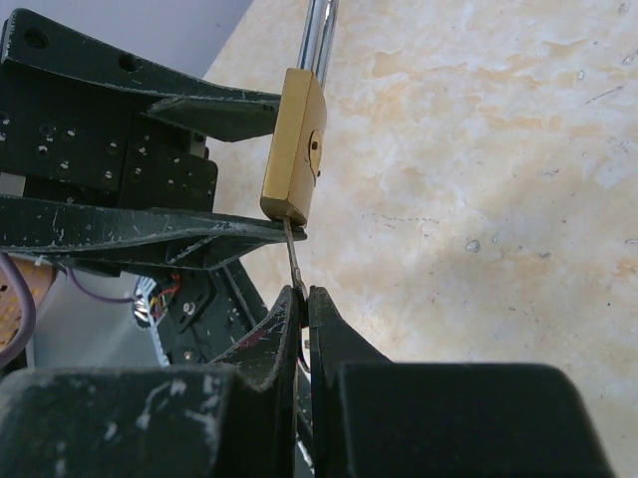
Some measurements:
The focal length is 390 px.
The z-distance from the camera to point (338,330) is 9.8 centimetres.
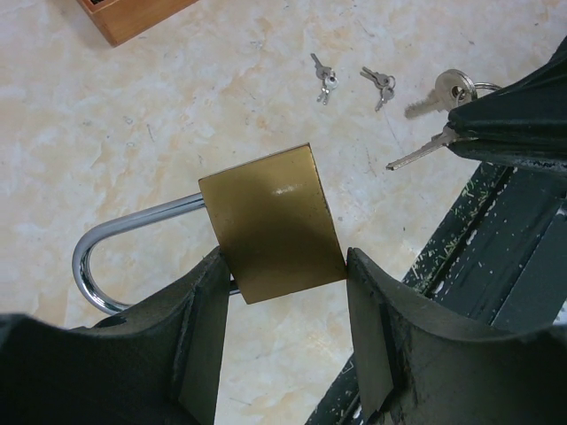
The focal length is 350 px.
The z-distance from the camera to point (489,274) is 34.8 centimetres.
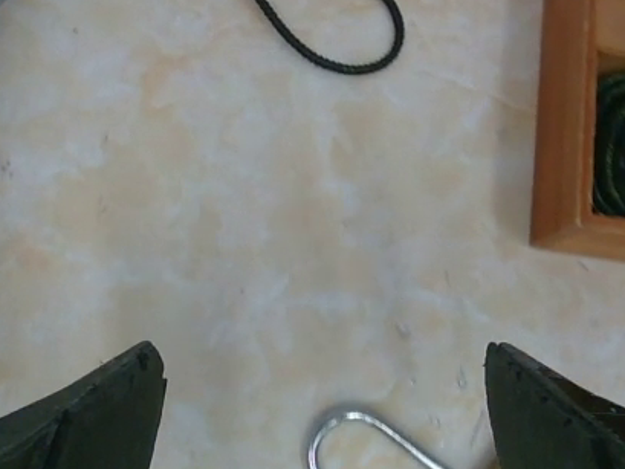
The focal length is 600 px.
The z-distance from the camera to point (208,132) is 31.1 centimetres.
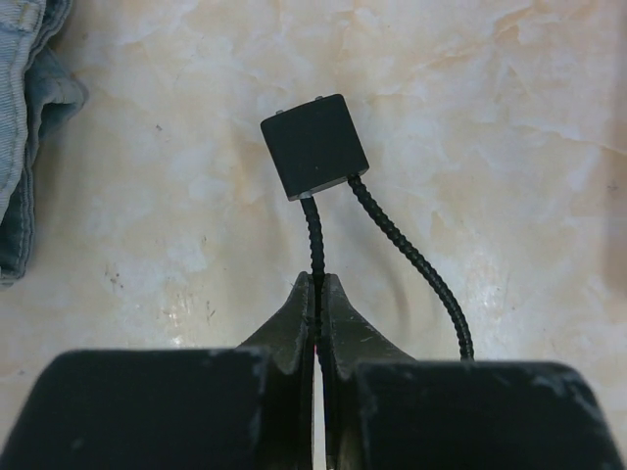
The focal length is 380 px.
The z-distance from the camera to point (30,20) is 15.1 centimetres.
